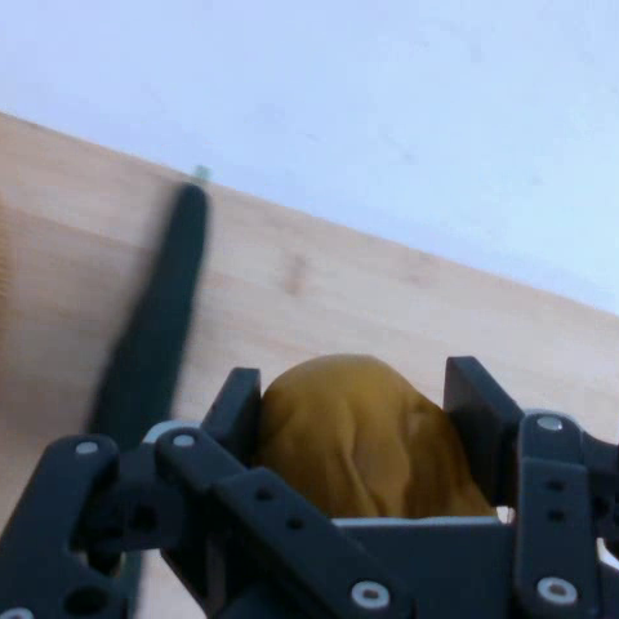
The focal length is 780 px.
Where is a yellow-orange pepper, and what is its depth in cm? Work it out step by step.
Location: (365, 437)
Edge pixels: (259, 436), (458, 436)
Span in the image = 458 - 259 = 199 px
True span ≈ 4.4 cm
Distance = focal length × true span / span in the image = 780 × 4.4 / 199 = 17.2 cm
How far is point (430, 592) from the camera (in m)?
0.102
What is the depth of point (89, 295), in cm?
36.7
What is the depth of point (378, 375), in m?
0.178
